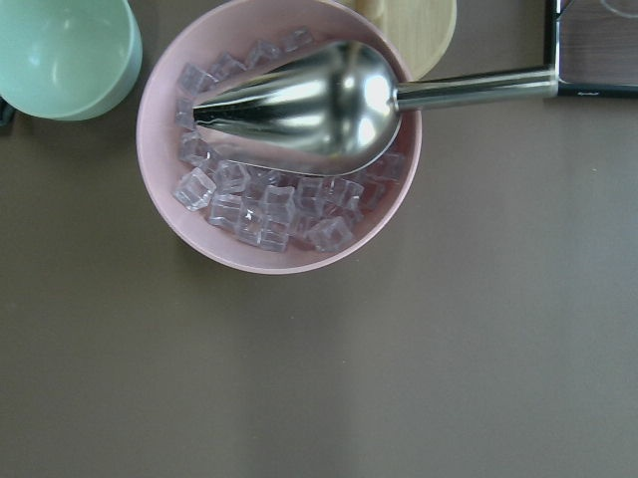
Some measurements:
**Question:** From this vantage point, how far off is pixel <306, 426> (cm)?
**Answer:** It's about 39.2 centimeters away.

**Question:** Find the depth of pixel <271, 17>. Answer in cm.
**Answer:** Close to 34.4 centimeters.

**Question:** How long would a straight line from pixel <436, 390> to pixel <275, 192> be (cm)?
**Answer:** My estimate is 21.1 centimeters.

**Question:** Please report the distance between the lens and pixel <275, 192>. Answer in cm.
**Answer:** 35.5 centimeters, roughly.

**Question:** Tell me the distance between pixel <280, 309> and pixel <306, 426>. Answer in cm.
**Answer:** It's about 10.2 centimeters.

